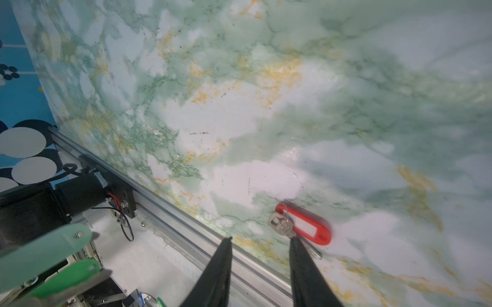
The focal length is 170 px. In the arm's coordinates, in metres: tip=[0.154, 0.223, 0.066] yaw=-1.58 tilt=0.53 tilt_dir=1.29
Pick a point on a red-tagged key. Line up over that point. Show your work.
Red-tagged key: at (308, 227)
Spot straight below the gripper: (292, 192)
Offset right in the image ≈ 0.015 m
Offset up in the image ≈ -0.027 m
Image right, in the arm's axes = (cos(yaw), sin(yaw)) = (cos(-1.58), sin(-1.58)) = (-0.009, -1.000)
Image up, in the arm's axes = (-sin(yaw), cos(yaw)) = (1.000, -0.009)
Move = offset right · image right + offset up · image up = 0.015 · (-0.009, -1.000) + (-0.027) · (1.000, -0.009) = (-0.027, -0.015) m
New position = tip + move = (0.154, 0.223) + (-0.027, -0.015) = (0.127, 0.208) m
Distance to move = √((-0.027)² + (-0.015)²) = 0.031 m
Lined up before moving (within 0.02 m)? 0.031 ≥ 0.02, so no
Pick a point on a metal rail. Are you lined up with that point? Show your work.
Metal rail: at (257, 280)
Spot straight below the gripper: (292, 192)
Offset right in the image ≈ -0.038 m
Offset up in the image ≈ -0.127 m
Image right, in the arm's axes = (cos(yaw), sin(yaw)) = (cos(-1.58), sin(-1.58)) = (-0.009, -1.000)
Image up, in the arm's axes = (-sin(yaw), cos(yaw)) = (1.000, -0.009)
Move = offset right · image right + offset up · image up = -0.038 · (-0.009, -1.000) + (-0.127) · (1.000, -0.009) = (-0.127, 0.039) m
New position = tip + move = (0.154, 0.223) + (-0.127, 0.039) = (0.027, 0.262) m
Distance to move = √((-0.127)² + 0.039²) = 0.133 m
Lined up (within 0.02 m)? 0.133 ≥ 0.02, so no
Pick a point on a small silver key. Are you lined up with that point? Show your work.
Small silver key: at (282, 225)
Spot straight below the gripper: (292, 192)
Offset right in the image ≈ -0.007 m
Offset up in the image ≈ -0.033 m
Image right, in the arm's axes = (cos(yaw), sin(yaw)) = (cos(-1.58), sin(-1.58)) = (-0.009, -1.000)
Image up, in the arm's axes = (-sin(yaw), cos(yaw)) = (1.000, -0.009)
Move = offset right · image right + offset up · image up = -0.007 · (-0.009, -1.000) + (-0.033) · (1.000, -0.009) = (-0.033, 0.007) m
New position = tip + move = (0.154, 0.223) + (-0.033, 0.007) = (0.121, 0.230) m
Distance to move = √((-0.033)² + 0.007²) = 0.034 m
Lined up (within 0.02 m)? 0.034 ≥ 0.02, so no
